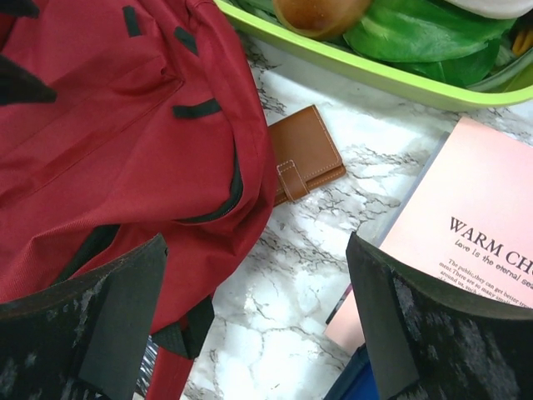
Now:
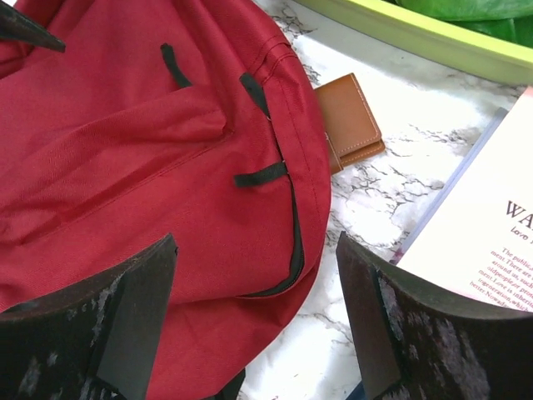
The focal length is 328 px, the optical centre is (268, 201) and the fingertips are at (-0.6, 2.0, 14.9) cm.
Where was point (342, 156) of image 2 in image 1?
[308, 180]
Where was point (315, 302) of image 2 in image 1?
[290, 315]
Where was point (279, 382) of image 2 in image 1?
[261, 393]
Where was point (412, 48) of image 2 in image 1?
[365, 81]
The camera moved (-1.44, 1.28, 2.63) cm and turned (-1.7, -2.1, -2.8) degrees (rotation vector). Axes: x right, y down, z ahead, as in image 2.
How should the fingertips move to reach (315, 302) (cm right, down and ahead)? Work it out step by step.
Match in image 1: (290, 315)
Lens distortion: small
Corrected for the turn = (290, 315) rotated by (1.7, 2.1, 2.8) degrees = (297, 306)
Parallax in x = 297 - 315 = -18 px
Pixels from centre = 297 - 268 = 29 px
Depth = (focal length * move right - pixels from centre * move ahead) / parallax = (328 * (-1.44) - 29 * 2.63) / (-18) = (-472.32 - 76.27) / (-18) = -548.59 / (-18) = 30.5 cm
Right of the camera = (x - centre x) * depth / focal length = (315 - 268) * 30.5 / 328 = 4.4 cm
Down from the camera = (y - centre y) * depth / focal length = (302 - 201) * 30.5 / 328 = 9.4 cm
Offset = (right, down, depth) - fingertips = (4.4, 9.4, 30.5) - (-0.6, 2.0, 14.9) = (5.0, 7.4, 15.6) cm
Would the fingertips close on that exact spot? no
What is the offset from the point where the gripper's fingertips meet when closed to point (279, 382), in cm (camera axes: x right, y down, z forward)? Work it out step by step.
Match in image 1: (261, 393)
Lens distortion: small
Corrected for the turn = (261, 393) rotated by (1.7, 2.1, 2.8) degrees = (264, 380)
Parallax in x = 264 - 279 = -15 px
Pixels from centre = 264 - 268 = -4 px
Depth = (focal length * move right - pixels from centre * move ahead) / parallax = (328 * (-1.44) - (-4) * 2.63) / (-15) = (-472.32 - (-10.52)) / (-15) = -461.8 / (-15) = 30.8 cm
Right of the camera ≈ 1.0 cm
Down from the camera ≈ 17.2 cm
Offset = (right, down, depth) - fingertips = (1.0, 17.2, 30.8) - (-0.6, 2.0, 14.9) = (1.6, 15.2, 15.9) cm
Would the fingertips close on that exact spot? no
